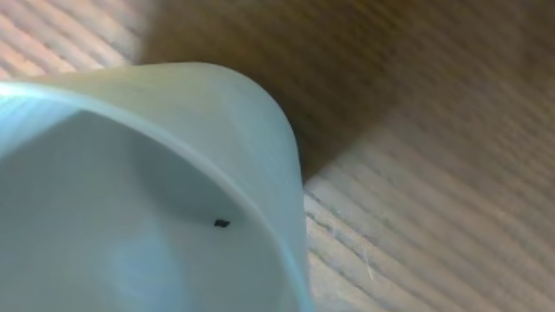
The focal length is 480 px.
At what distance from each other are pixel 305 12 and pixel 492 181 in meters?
0.075

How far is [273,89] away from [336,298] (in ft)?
0.248

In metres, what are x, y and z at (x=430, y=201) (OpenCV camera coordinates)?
(0.048, 0.014, 0.146)

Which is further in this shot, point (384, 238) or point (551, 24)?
point (384, 238)

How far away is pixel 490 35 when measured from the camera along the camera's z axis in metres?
0.129

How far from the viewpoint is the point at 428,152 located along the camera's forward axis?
0.141 m

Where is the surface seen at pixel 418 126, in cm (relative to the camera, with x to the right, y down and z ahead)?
(4.2, -0.9, 13.9)

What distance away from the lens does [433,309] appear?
0.159 m

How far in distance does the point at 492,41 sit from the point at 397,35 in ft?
0.086

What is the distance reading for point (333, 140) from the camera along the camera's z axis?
0.144 metres

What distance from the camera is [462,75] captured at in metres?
0.133

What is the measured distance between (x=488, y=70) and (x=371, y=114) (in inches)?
1.37

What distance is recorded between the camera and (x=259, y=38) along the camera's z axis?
137 mm

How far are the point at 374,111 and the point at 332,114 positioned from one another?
1.2 cm

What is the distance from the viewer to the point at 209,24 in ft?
0.452

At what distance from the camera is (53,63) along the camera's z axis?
0.484 feet

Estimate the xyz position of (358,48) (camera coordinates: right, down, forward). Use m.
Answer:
(0.023, -0.030, 0.135)

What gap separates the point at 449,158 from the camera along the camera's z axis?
141 millimetres

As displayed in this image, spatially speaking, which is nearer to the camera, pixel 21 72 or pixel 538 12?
pixel 538 12

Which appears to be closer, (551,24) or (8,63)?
(551,24)

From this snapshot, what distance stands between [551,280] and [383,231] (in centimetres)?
6.0
